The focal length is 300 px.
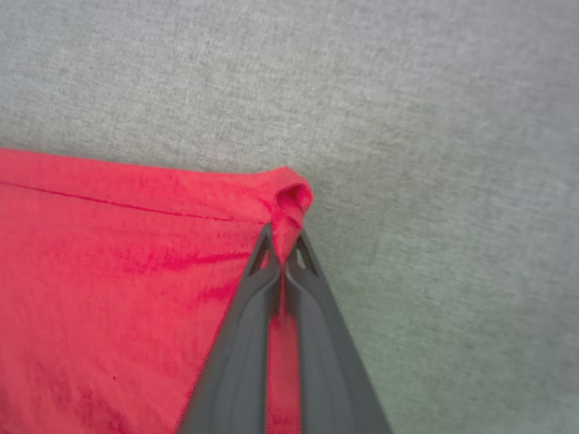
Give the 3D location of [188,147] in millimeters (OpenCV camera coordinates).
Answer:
(-42, -29, 121)

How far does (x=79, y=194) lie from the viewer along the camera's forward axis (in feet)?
0.396

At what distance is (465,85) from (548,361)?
11.4 cm

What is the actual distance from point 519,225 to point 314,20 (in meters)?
0.116

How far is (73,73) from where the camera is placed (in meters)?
0.126

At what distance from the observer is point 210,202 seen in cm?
11.5

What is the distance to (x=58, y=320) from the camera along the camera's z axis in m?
0.123

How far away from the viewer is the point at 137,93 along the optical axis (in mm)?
124

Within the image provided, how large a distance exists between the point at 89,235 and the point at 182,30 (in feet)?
0.320

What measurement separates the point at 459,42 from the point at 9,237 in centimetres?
21.1

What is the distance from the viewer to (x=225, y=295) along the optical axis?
0.380 ft

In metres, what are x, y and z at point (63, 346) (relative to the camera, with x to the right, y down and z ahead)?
(-0.099, 0.057, 0.123)

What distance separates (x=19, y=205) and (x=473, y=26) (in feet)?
0.684

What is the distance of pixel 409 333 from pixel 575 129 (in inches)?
4.09

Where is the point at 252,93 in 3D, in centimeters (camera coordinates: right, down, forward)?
(-1.6, -5.1, 12.1)

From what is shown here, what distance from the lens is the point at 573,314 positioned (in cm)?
11.3

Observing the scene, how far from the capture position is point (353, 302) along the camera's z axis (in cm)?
11.7

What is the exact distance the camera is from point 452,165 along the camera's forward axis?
0.381 ft
